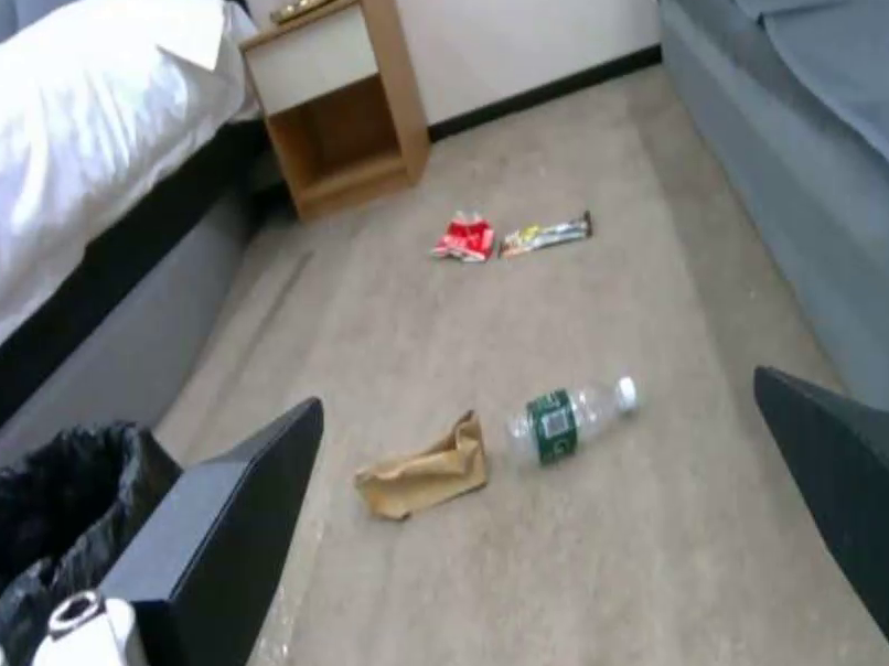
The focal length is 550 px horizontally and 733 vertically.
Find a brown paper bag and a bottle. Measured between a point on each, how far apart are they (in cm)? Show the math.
Brown paper bag: pixel (407, 484), depth ~ 74.5 cm
Bottle: pixel (561, 418), depth ~ 71.1 cm
Offset in the image plane ~ 21.8 cm
Depth offset = 74.5 - 71.1 = 3.4 cm
Straight-line distance = sqrt(offset in the image plane**2 + depth offset**2) = sqrt(21.8**2 + 3.4**2) = 22.1 cm
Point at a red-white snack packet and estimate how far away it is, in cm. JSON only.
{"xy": [466, 242], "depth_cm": 126.4}
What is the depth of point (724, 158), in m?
1.040
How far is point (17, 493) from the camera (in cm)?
56.7
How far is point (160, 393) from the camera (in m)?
1.172
